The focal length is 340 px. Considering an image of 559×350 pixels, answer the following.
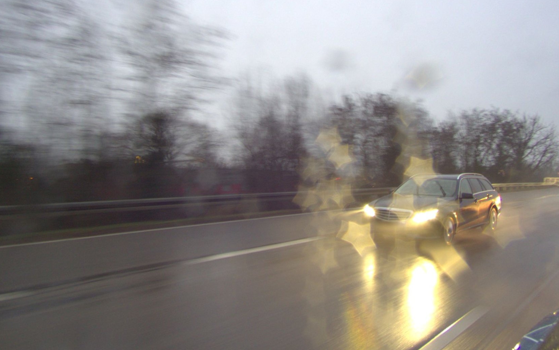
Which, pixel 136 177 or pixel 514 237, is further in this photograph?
pixel 136 177

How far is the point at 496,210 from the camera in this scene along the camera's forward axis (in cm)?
911

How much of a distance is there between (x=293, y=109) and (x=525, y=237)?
1219 cm

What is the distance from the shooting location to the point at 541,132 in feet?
172

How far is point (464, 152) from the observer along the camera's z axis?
116ft

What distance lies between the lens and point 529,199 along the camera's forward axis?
20.4 m

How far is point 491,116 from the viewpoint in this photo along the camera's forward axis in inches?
1442

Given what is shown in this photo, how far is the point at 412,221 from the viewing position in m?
7.15

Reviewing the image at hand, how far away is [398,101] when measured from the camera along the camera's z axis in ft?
82.0

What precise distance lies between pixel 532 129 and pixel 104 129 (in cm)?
5120

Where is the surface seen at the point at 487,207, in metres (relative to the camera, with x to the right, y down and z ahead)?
(4.92, 0.74, 8.21)

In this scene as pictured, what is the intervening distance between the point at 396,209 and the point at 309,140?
45.0ft

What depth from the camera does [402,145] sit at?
25.8 m

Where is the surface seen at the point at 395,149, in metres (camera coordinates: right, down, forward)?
(8.79, -1.84, 26.07)

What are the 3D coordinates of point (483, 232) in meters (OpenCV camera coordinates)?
(4.93, 1.34, 8.37)

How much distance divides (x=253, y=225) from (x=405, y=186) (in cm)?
422

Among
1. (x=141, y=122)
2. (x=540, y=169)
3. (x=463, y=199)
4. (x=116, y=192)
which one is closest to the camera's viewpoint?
(x=463, y=199)

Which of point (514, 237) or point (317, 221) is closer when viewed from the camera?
point (514, 237)

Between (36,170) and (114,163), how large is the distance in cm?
309

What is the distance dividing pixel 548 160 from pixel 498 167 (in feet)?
44.7

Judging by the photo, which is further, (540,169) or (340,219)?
(540,169)

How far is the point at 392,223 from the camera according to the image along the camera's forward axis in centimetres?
741

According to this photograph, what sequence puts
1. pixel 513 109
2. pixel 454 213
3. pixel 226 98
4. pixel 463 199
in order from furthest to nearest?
pixel 513 109 > pixel 226 98 > pixel 463 199 > pixel 454 213
